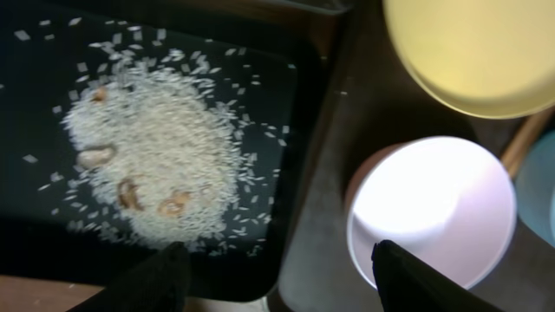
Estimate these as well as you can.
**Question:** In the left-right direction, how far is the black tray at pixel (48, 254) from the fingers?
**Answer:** 166 millimeters left, more or less.

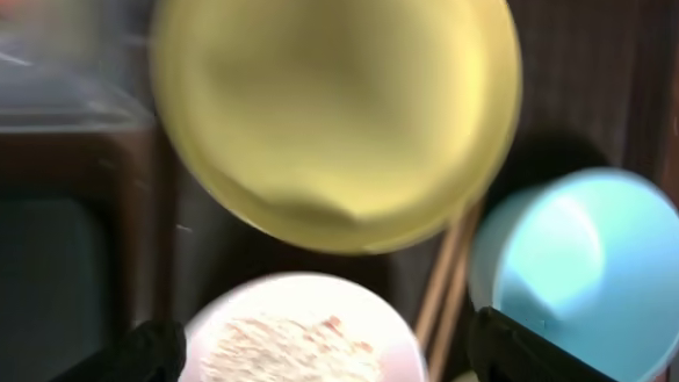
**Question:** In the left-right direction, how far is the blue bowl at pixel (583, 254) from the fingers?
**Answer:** 164 millimeters right, more or less.

